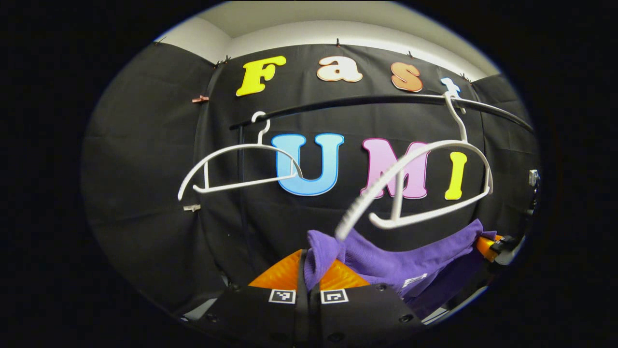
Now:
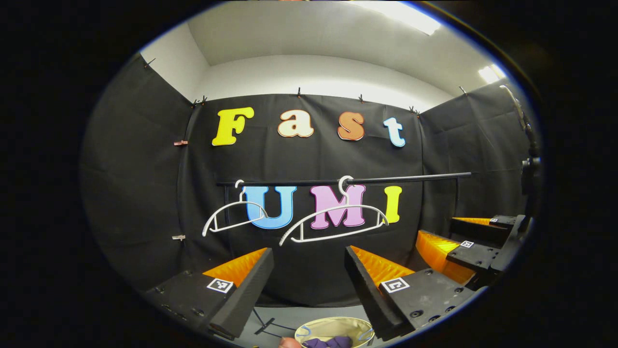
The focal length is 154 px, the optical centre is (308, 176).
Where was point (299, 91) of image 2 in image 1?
[338, 41]
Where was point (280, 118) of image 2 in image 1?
[319, 63]
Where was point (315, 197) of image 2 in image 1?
[368, 153]
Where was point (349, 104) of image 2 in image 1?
[399, 57]
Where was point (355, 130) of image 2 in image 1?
[411, 81]
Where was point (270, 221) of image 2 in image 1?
[307, 185]
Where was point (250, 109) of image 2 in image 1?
[281, 57]
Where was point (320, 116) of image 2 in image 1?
[368, 64]
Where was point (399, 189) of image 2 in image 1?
[464, 158]
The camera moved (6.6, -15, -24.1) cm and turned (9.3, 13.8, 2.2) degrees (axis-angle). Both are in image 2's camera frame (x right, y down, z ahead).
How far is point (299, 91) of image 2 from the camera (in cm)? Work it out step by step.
In image 1: (338, 41)
Lens distortion: too large to triangulate
Depth ≈ 107.6 cm
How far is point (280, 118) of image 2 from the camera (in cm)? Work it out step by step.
In image 1: (319, 63)
Lens distortion: too large to triangulate
Depth ≈ 98.9 cm
